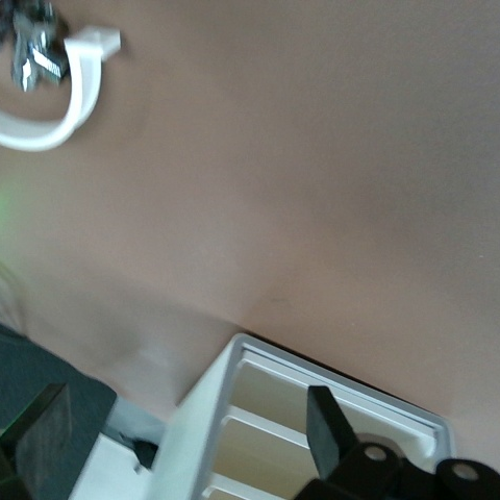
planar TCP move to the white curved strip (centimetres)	left by 6.3 / up by 17.9
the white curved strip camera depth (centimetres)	23.9
